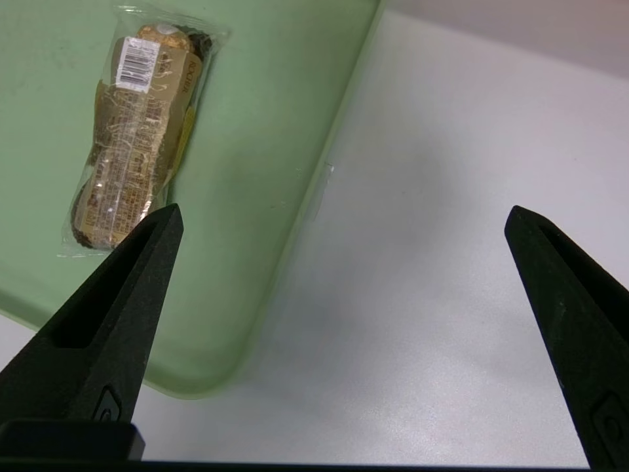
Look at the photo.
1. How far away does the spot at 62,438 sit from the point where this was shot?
0.058 meters
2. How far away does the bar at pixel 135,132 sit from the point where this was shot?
0.202 meters
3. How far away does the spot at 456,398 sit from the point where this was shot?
0.211 meters
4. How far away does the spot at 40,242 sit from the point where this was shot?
0.240 meters
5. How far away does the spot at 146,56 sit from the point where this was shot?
0.202 meters
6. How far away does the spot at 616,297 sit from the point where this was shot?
0.081 meters
